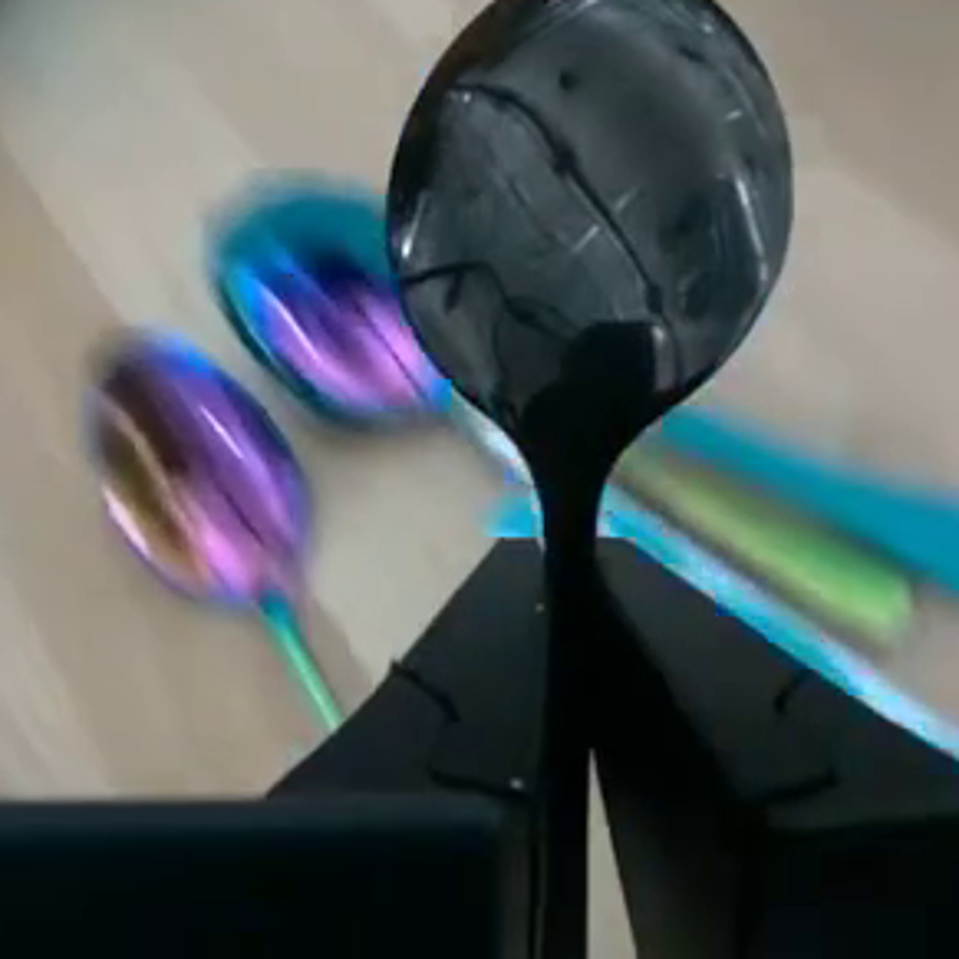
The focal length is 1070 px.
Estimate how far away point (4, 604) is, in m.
0.207
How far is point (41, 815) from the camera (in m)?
0.035
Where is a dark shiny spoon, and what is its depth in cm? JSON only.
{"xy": [588, 192], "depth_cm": 9.3}
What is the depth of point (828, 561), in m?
0.182
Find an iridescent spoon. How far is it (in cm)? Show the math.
Position in the image: (205, 489)
Edge pixels: (169, 585), (301, 470)
Span in the image = sqrt((301 - 169)**2 + (585 - 470)**2) = 175 px
Real span ~ 3.3 cm
Depth = focal length * real span / span in the image = 1070 * 3.3 / 175 = 20.2 cm
